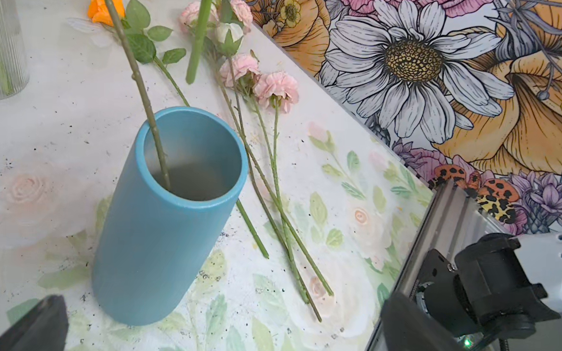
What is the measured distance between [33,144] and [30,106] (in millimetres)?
59

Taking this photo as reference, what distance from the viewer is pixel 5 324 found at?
0.876 ft

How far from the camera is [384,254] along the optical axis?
54.1 centimetres

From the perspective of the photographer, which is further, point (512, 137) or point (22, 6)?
point (512, 137)

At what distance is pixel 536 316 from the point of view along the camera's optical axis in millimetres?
417

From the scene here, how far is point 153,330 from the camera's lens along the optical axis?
328mm

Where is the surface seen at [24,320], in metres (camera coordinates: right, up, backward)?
(-0.064, -0.034, -0.077)

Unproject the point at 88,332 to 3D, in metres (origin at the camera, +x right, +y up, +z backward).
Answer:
(-0.181, -0.137, -0.297)

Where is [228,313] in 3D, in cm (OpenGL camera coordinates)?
(-6.2, -14.0, -37.4)

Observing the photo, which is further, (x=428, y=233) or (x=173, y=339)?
(x=428, y=233)

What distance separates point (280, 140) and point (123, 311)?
1.169ft

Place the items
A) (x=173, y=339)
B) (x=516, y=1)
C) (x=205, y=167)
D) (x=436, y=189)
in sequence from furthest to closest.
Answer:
(x=436, y=189) > (x=516, y=1) > (x=173, y=339) > (x=205, y=167)

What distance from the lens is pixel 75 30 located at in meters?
0.465

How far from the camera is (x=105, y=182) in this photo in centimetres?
37.2

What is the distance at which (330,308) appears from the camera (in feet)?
1.457

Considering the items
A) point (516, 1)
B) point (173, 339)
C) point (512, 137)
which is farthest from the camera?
point (512, 137)

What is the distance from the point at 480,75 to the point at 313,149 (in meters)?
0.325

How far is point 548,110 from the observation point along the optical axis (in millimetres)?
612

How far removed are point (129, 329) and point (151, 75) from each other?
13.79 inches

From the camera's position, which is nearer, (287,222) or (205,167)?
(205,167)

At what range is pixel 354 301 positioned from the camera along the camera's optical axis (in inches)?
18.42

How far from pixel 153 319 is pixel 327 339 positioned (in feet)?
0.687

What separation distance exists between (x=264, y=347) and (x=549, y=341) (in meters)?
0.489
